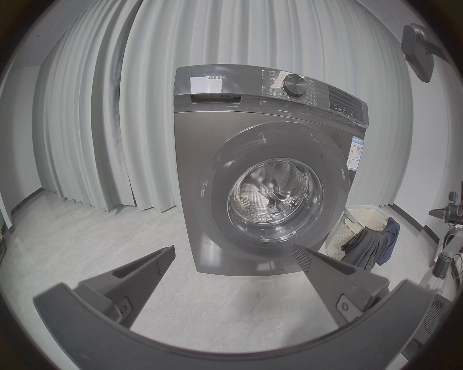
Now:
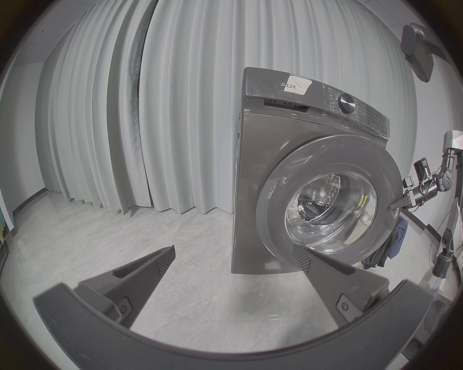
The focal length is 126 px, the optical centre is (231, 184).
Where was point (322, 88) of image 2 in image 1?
[261, 72]
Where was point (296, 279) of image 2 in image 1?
[266, 283]
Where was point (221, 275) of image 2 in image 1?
[188, 273]
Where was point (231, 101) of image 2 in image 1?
hidden
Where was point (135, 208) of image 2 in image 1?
[121, 207]
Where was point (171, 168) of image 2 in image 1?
[149, 168]
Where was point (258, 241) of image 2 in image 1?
[212, 240]
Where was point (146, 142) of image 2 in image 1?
[126, 143]
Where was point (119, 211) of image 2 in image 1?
[105, 209]
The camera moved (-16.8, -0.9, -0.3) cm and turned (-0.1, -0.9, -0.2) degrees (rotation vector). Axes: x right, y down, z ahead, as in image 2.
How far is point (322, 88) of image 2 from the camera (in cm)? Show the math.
Match in image 1: (261, 72)
Lens distortion: too large to triangulate
Depth ≈ 23.4 cm
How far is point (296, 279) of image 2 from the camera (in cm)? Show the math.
Match in image 1: (266, 283)
Lens distortion: too large to triangulate
Depth ≈ 52.7 cm
